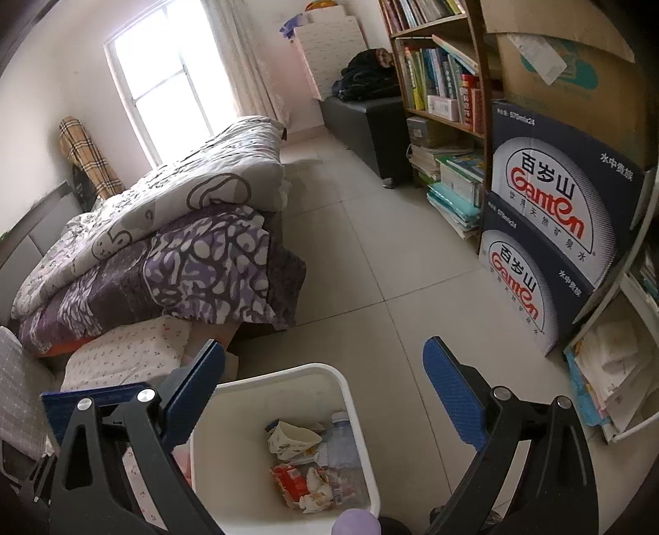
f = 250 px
**Question:** Point to a white bin.
**Answer:** column 288, row 373

**Question:** Can you tell how far the bed at column 206, row 264 is from the camera in centimetres? A rough figure will do. Spell it out.
**Answer:** Forty-four centimetres

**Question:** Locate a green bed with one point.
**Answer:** Not in frame

**Question:** Could you estimate how far the black bench at column 363, row 119 is from the camera in centimetres? A rough figure will do. Spell it out.
**Answer:** Eighty-eight centimetres

**Question:** Give the pixel coordinates of a bookshelf.
**Answer:** column 445, row 82

